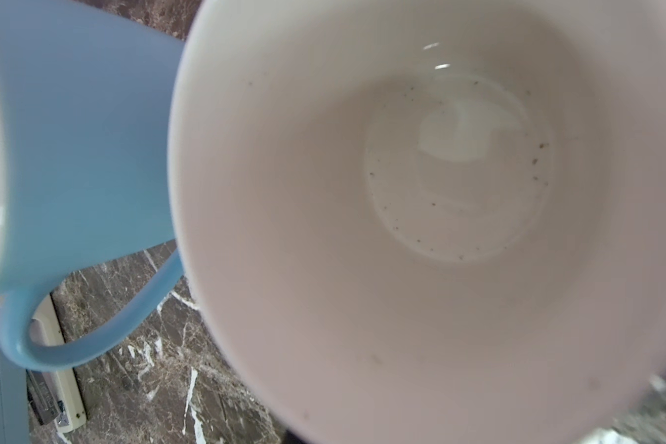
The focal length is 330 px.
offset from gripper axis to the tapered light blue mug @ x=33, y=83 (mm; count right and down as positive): -71, -73
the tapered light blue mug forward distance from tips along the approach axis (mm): 15
